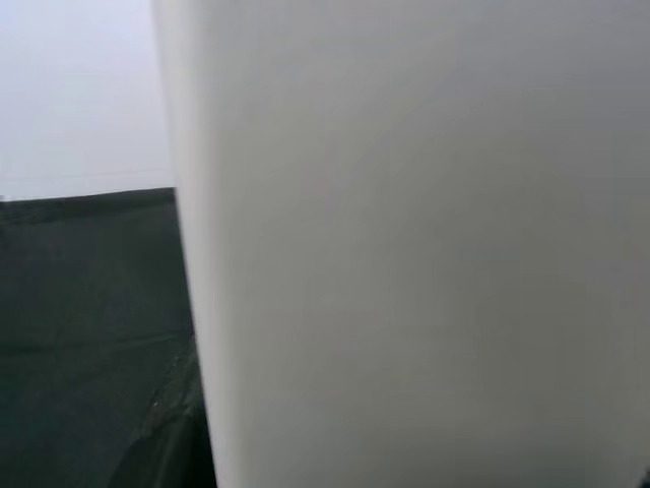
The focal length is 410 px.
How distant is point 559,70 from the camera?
62mm

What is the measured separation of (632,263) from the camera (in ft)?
0.221

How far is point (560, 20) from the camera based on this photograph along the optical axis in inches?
2.37

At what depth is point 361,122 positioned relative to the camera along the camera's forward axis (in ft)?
0.227

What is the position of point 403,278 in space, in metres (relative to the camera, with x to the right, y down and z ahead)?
(0.014, 0.007, 0.073)

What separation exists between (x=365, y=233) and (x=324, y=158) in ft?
0.049

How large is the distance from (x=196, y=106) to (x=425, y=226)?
48mm

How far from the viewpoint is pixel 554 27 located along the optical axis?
0.060 m

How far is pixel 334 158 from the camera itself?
0.071 meters

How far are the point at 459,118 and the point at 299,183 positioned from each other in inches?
1.14

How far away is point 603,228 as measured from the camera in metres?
0.067

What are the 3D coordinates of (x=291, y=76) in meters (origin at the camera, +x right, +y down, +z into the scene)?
(-0.005, -0.028, 0.069)

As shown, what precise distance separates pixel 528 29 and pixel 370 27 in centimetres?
2.4

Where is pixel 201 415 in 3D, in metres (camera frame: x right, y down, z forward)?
(-0.019, 0.028, 0.065)

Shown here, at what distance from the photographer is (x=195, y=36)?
93 mm

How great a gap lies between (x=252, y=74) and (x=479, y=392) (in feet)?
0.247

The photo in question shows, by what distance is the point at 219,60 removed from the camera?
0.073 metres
